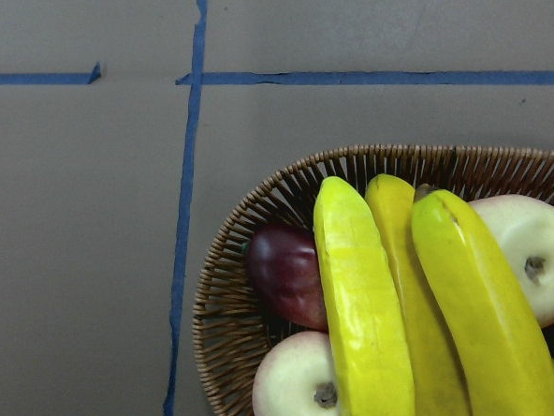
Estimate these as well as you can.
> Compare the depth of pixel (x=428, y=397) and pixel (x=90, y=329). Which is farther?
pixel (x=90, y=329)
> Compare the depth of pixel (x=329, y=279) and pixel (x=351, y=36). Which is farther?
pixel (x=351, y=36)
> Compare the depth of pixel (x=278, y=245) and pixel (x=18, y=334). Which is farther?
pixel (x=18, y=334)
